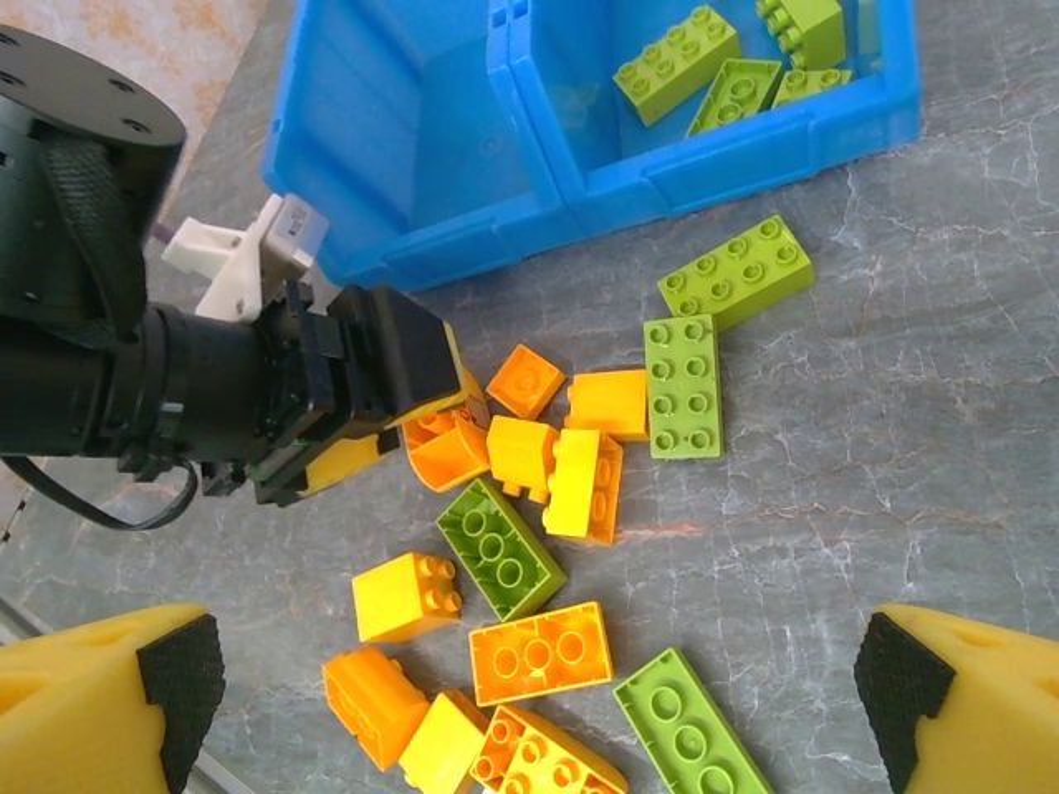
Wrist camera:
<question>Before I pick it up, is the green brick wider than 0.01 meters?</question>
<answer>Yes</answer>
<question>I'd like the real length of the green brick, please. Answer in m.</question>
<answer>About 0.062 meters, I think.</answer>
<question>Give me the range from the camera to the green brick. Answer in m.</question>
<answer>The depth is 0.298 meters.</answer>
